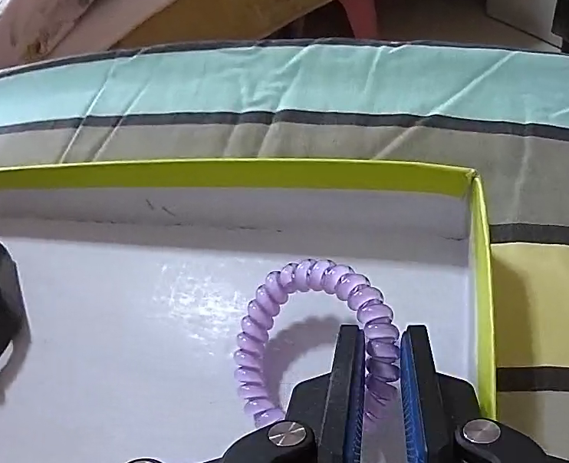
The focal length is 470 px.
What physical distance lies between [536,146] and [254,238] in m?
0.115

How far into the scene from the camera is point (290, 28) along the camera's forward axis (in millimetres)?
854

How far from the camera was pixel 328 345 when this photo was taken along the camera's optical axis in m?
0.142

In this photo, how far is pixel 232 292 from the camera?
161 millimetres

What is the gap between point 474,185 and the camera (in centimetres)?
12.8

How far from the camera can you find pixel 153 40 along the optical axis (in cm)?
65.1

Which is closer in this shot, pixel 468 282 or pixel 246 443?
pixel 246 443

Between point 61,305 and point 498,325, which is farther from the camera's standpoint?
point 61,305

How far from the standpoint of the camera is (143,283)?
0.562 ft

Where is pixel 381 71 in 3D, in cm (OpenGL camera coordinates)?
(4.3, 7.3, -20.5)

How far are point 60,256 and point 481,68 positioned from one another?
204 millimetres

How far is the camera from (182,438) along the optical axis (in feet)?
0.448

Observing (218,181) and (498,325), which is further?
(218,181)

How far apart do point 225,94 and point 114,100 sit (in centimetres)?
7.0

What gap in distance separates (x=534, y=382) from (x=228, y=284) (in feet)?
0.344

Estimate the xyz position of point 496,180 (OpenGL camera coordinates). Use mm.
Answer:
(78, 19, -161)

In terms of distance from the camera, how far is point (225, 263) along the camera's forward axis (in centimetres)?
16.7
